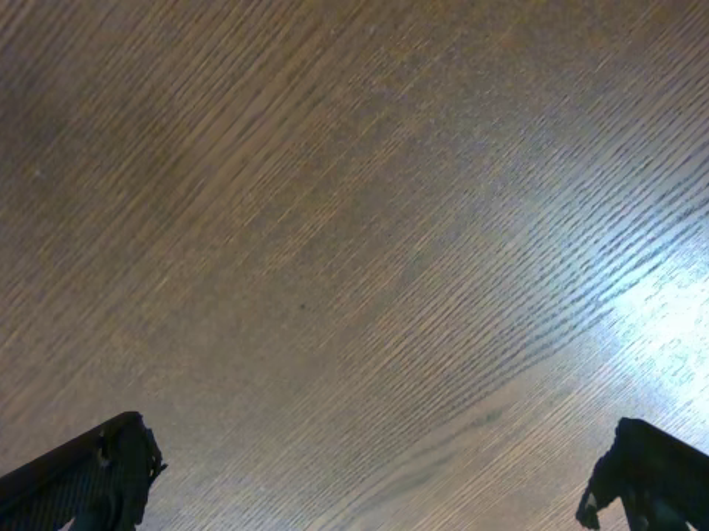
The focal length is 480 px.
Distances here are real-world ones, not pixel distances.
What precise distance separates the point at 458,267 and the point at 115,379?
0.17m

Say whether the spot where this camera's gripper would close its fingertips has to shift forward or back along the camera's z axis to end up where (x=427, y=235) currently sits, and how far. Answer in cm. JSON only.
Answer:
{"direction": "forward", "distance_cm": 12.4}

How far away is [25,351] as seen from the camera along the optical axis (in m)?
0.23

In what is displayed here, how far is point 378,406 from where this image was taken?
0.24 m

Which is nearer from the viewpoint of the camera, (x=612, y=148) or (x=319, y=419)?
(x=612, y=148)

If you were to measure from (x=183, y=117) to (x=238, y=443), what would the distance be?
0.16 m

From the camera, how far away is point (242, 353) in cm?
23.2

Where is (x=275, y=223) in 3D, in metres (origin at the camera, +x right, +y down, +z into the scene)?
(-0.035, -0.019, 0.216)

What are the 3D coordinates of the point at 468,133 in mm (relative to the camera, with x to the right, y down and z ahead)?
(50, -58, 208)

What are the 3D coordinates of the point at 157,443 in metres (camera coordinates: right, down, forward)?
(-0.098, 0.089, 0.244)

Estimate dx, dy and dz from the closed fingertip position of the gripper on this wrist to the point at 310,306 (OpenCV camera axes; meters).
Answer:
(-0.025, -0.015, 0.132)

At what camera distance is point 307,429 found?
0.24 m

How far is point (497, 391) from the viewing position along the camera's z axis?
240 mm

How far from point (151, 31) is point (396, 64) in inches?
3.94

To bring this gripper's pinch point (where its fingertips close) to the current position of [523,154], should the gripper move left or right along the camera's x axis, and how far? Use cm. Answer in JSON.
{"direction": "right", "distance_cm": 7.1}

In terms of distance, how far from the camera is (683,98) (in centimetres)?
20.5

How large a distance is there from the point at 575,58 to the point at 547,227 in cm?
7.5

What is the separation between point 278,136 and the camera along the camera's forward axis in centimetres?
20.7

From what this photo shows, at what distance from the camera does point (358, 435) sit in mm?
245

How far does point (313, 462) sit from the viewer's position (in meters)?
0.25

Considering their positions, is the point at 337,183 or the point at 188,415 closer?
the point at 337,183

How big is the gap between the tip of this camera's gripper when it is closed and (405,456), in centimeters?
16.8

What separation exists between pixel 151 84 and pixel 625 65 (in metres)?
0.20

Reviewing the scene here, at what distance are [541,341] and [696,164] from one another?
0.359 feet

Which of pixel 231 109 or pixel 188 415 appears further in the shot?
pixel 188 415
